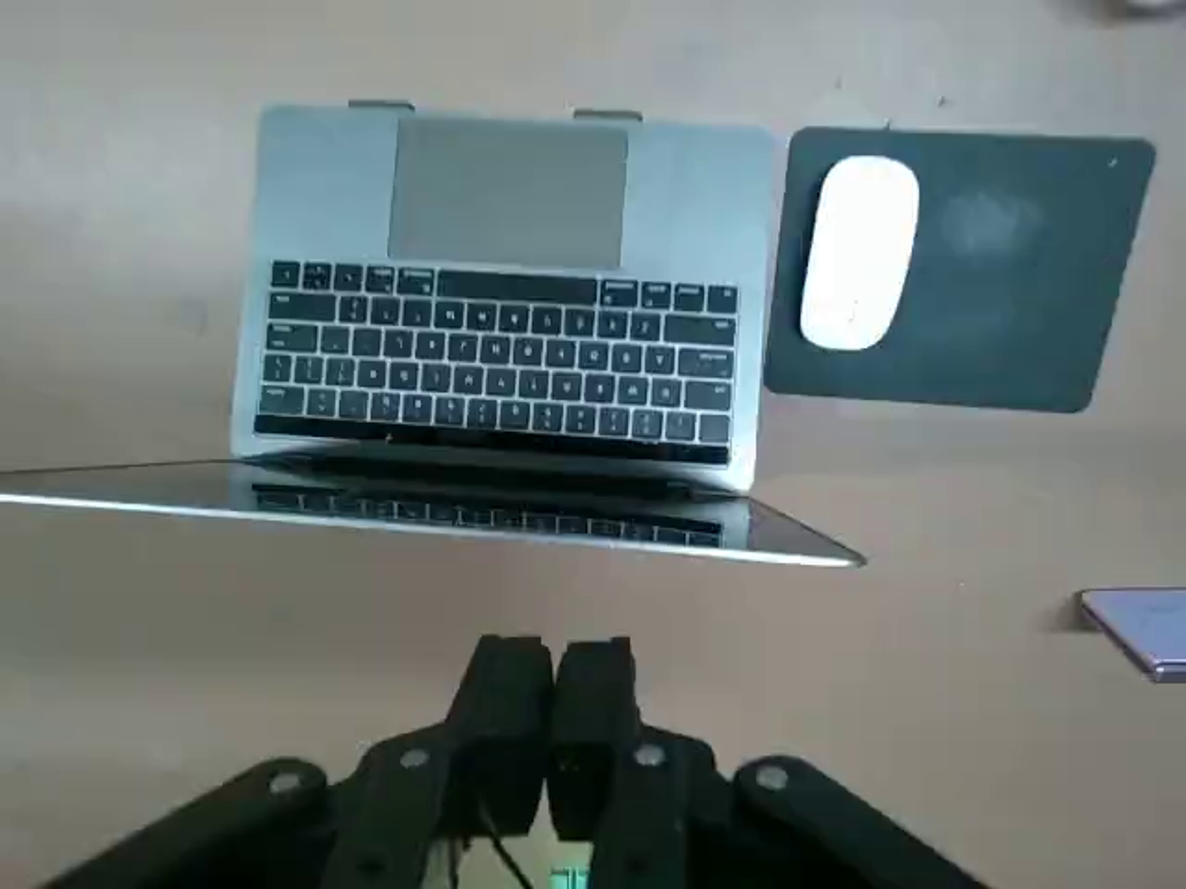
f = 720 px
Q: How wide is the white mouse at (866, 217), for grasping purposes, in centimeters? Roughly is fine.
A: 6
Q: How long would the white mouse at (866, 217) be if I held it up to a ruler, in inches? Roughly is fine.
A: 4
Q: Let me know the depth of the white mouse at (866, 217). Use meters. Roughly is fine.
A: 0.41
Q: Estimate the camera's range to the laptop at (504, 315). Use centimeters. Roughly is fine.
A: 41
